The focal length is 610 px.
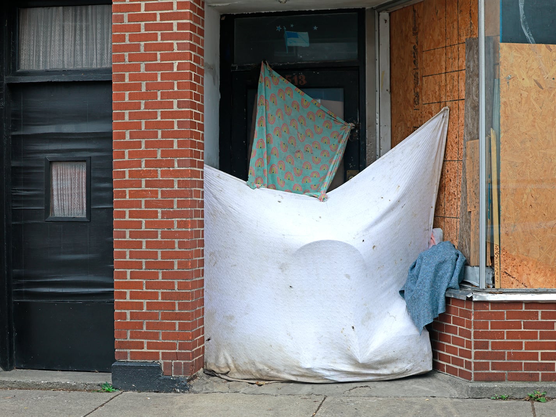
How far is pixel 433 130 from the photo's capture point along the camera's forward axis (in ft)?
17.0

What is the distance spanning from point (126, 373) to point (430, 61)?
364 cm

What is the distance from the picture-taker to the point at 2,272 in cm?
521

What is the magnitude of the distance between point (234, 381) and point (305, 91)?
2.79 meters

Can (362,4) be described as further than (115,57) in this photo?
Yes

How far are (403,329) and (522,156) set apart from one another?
1629 mm

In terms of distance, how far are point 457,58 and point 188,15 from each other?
2.22 m

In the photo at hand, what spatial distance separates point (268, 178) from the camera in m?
5.43

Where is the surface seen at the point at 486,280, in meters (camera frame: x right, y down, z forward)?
(1.60, 0.55, 4.71)

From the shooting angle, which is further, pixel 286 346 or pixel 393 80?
pixel 393 80

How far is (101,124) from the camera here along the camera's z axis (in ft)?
16.8

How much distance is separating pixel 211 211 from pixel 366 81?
78.7 inches

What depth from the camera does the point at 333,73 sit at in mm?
5880

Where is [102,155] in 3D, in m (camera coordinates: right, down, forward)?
(-1.47, -0.45, 5.11)

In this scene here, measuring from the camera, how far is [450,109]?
515cm

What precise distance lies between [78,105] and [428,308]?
11.0ft

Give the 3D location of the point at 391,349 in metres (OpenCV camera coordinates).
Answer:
(0.90, 1.12, 4.85)

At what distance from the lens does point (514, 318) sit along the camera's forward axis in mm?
4571

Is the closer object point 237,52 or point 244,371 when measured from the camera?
point 244,371

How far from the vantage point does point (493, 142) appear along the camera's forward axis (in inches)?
185

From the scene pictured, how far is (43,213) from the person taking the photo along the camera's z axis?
520 cm
